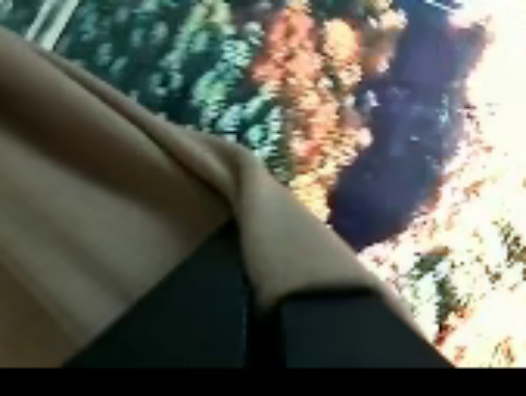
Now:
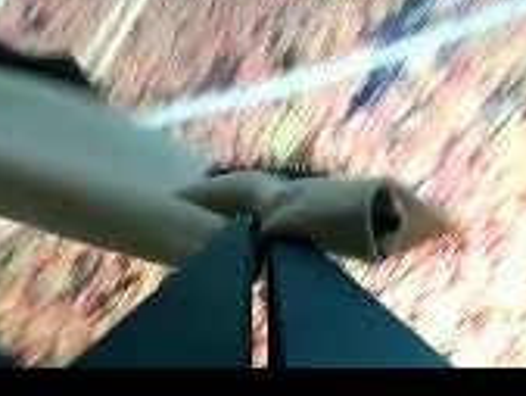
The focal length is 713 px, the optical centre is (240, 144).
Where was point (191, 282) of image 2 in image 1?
on the gripper
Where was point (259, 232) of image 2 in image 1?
on the gripper
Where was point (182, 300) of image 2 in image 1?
on the gripper
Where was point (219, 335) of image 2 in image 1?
on the gripper
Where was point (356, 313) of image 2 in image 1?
on the gripper
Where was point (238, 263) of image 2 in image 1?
on the gripper
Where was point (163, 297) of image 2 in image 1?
on the gripper
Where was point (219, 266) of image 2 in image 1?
on the gripper
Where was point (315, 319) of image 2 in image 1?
on the gripper
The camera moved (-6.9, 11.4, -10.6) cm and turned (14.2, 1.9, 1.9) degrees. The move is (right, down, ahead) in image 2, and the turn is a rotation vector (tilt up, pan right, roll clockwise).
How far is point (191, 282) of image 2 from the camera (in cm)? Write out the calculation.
Same point in image 1: it moves with the camera, so can't triangulate
Depth ≈ 12.3 cm
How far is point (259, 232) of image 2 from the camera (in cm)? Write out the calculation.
Same point in image 1: it moves with the camera, so can't triangulate
Depth ≈ 15.1 cm
